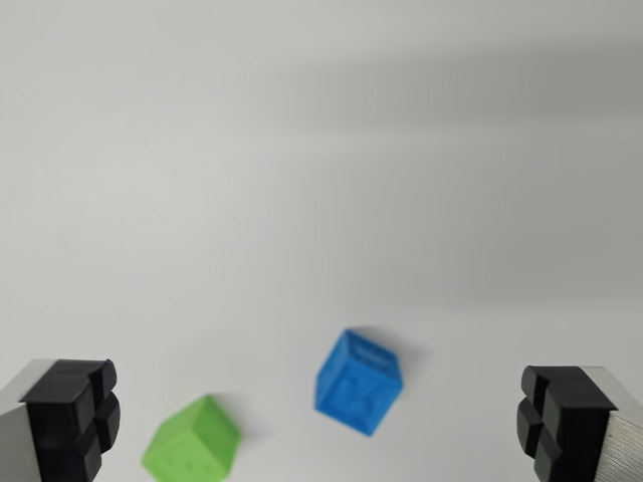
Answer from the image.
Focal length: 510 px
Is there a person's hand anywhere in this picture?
No, there isn't.
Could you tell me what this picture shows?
Two black gripper fingers reach in from the lower corners over a plain, pale surface with a green block and a blue block on it.
Distance from the blue cube at (359, 383) to the plain white tabletop at (322, 151)?
189 mm
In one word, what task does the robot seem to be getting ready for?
Grasping
what depth is the point at (383, 442) at
477 mm
Please report the distance between the lens and the green cube at (191, 442).
416 mm
Estimate how far from the lens the plain white tabletop at (322, 151) is.
412 mm
